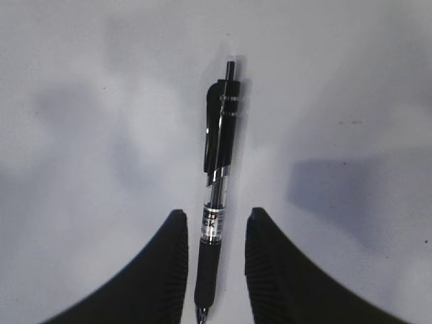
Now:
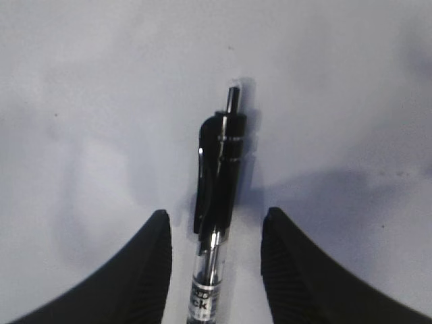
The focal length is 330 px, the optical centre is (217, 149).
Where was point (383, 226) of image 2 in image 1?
[343, 162]
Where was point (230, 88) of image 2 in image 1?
[228, 62]
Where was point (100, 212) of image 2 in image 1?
[135, 160]
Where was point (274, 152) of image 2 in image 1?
[261, 109]
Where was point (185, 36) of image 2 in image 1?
[195, 26]
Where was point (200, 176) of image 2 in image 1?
[208, 131]
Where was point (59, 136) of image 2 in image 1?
[106, 104]
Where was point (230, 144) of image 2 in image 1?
[229, 102]
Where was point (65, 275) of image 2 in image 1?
[109, 211]
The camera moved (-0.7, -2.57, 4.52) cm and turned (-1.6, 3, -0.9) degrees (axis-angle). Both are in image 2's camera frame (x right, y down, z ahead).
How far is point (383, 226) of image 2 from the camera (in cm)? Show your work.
Match in image 1: (343, 162)
Lens distortion: small
Without the rotation = (343, 162) rotated by (1.6, -3, 0.9) degrees = (323, 154)
Disparity in y = 154 - 226 = -72 px
Pixels from centre = 154 - 149 = 5 px
Depth = (focal length * move down - pixels from centre * move ahead) / disparity = (330 * (-2.57) - 5 * 4.52) / (-72) = (-848.1 - 22.6) / (-72) = -870.7 / (-72) = 12.1 cm
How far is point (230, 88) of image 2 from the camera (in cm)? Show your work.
Match in image 1: (228, 62)
Lens distortion: small
Without the rotation = (228, 62) rotated by (1.6, -3, 0.9) degrees = (212, 52)
Disparity in y = 52 - 88 = -36 px
Pixels from centre = 52 - 149 = -97 px
Depth = (focal length * move down - pixels from centre * move ahead) / disparity = (330 * (-2.57) - (-97) * 4.52) / (-36) = (-848.1 - (-438.44)) / (-36) = -409.66 / (-36) = 11.4 cm
